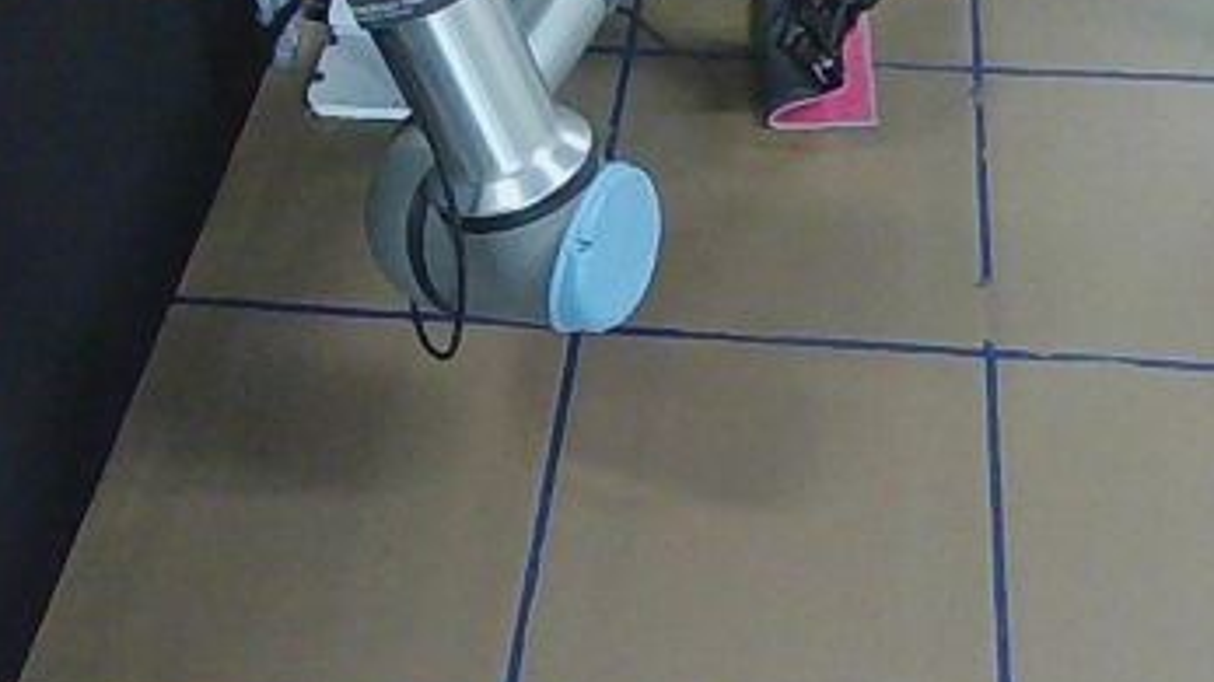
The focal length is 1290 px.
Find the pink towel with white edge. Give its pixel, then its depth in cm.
(855, 103), 141.1 cm
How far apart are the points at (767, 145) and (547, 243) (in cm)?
59.7
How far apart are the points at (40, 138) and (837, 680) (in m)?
0.86
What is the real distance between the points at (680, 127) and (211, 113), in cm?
58.0
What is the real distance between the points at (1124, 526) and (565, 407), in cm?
51.5
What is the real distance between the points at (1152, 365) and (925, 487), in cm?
26.3
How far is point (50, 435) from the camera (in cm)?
124.6
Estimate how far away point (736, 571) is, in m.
1.11
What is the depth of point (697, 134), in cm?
140.5
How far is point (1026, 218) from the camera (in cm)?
133.7
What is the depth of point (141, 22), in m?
1.35
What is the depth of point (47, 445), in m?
1.24
